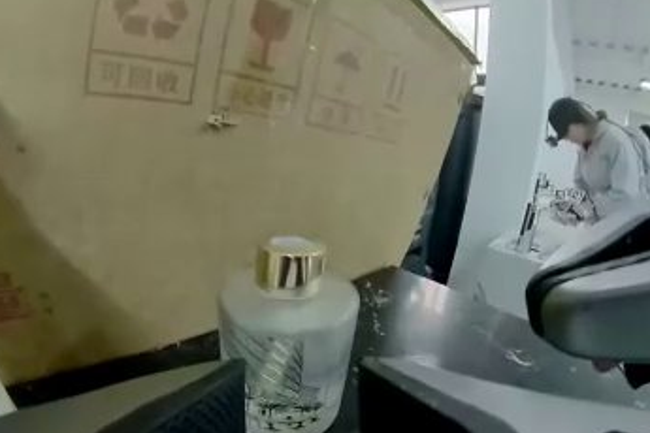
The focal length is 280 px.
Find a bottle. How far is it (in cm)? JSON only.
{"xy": [287, 319], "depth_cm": 10.7}
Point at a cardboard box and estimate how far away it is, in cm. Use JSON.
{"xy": [142, 80], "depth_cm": 11.1}
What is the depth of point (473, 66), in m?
0.28
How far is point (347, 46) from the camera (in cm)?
16.5
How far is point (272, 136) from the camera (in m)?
0.16
